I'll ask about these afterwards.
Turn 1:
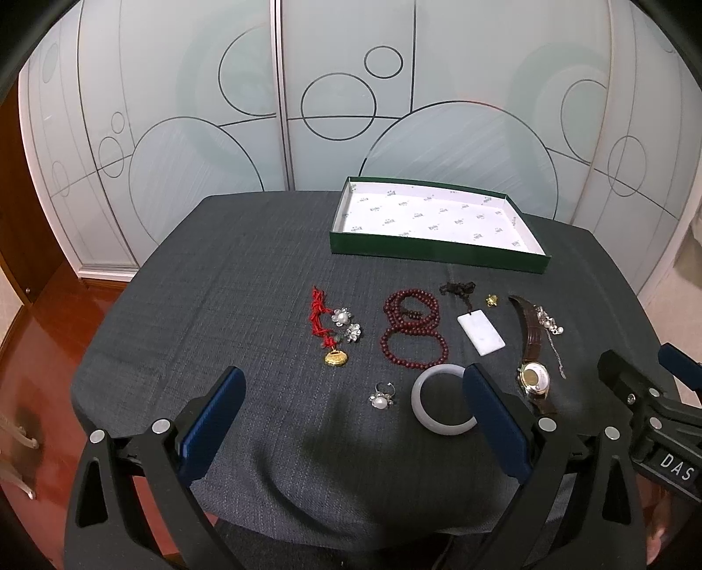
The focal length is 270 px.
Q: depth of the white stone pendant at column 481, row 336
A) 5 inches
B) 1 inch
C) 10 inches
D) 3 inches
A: C)
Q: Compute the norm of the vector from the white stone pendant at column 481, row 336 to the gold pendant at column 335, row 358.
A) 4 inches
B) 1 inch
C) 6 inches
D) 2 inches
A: C)
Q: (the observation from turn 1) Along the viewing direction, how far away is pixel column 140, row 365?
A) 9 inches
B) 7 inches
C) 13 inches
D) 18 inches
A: A)
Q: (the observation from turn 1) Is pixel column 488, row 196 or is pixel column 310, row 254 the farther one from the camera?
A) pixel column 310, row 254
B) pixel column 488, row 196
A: B)
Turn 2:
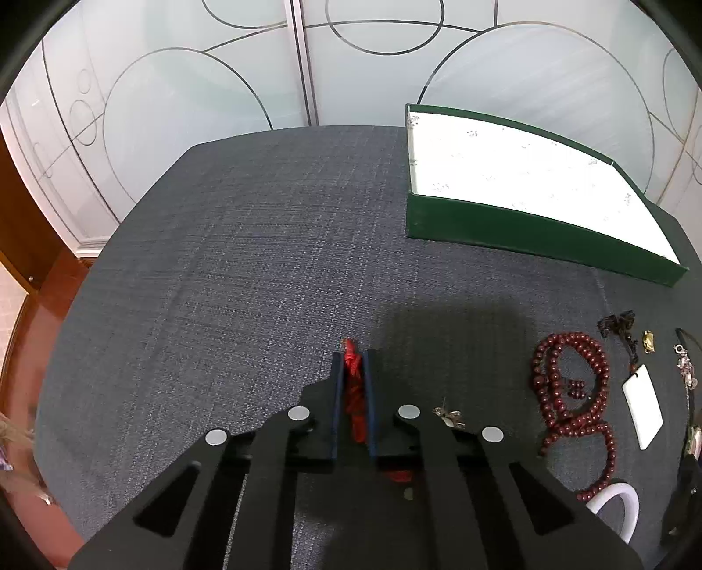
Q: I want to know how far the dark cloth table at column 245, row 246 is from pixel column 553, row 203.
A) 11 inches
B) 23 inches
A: A)
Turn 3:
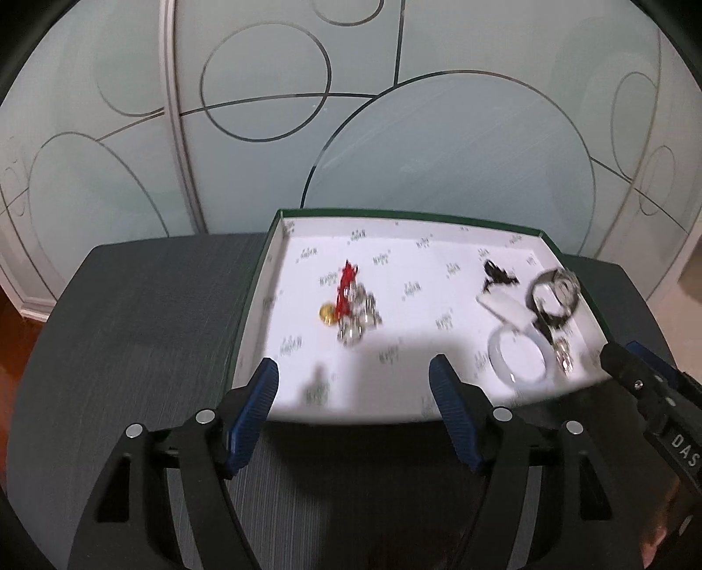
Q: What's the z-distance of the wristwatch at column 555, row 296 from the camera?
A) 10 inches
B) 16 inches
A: A)
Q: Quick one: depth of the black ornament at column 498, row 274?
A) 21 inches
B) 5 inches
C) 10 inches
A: C)
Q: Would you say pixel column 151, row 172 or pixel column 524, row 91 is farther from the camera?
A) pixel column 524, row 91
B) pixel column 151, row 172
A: B)
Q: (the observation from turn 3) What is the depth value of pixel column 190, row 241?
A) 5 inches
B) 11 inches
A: B)
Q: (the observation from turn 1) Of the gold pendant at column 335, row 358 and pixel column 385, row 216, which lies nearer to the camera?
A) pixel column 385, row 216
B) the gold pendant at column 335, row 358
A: B)
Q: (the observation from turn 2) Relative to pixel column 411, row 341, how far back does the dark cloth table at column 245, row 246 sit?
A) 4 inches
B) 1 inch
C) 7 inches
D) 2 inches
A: D)
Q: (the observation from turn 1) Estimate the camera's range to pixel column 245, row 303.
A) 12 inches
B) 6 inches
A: A)
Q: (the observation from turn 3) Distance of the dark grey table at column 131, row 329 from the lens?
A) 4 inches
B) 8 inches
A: B)
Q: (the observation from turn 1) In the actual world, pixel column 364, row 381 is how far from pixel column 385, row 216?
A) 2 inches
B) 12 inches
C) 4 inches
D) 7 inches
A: B)
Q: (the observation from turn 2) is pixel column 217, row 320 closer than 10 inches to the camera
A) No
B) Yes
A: B)
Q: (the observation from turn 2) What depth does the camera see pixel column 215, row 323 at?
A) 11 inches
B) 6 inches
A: B)
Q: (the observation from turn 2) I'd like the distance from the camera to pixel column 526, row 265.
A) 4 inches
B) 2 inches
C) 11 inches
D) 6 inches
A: D)
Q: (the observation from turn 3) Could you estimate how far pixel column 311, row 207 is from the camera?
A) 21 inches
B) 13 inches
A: B)
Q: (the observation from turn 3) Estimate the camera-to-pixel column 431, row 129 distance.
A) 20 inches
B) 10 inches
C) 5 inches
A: B)
